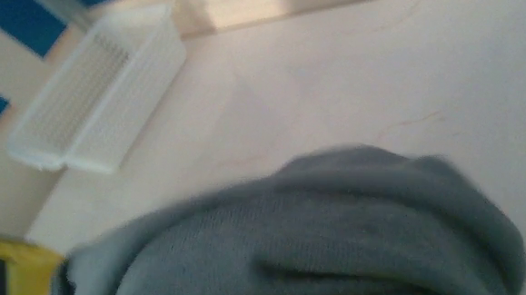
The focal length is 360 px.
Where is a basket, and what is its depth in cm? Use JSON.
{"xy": [79, 100], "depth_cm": 74.5}
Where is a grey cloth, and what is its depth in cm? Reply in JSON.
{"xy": [360, 229], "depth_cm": 6.9}
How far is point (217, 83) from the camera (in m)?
0.621
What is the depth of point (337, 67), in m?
0.506
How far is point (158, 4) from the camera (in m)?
0.659
